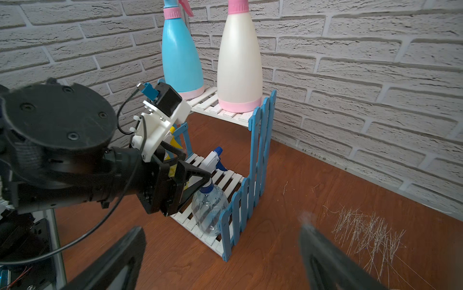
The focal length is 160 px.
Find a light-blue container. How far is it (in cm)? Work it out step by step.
Position in the image: (182, 68)
Endpoints: (162, 52), (195, 46)
Span in the image = sqrt((195 - 162)^2 + (52 - 46)^2) = 34 px
Physical span ≈ 6.7 cm
Depth = focal length * physical span / span in the image = 160 * 6.7 / 34 = 31.5 cm
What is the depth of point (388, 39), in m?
0.372
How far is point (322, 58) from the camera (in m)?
0.476
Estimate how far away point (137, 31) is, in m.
0.659
